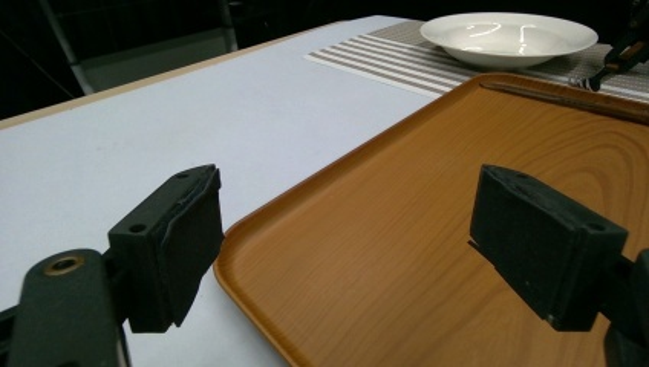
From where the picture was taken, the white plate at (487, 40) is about 0.50 m away.
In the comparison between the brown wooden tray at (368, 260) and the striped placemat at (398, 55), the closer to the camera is the brown wooden tray.
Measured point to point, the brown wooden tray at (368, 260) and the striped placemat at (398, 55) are 0.38 m apart.
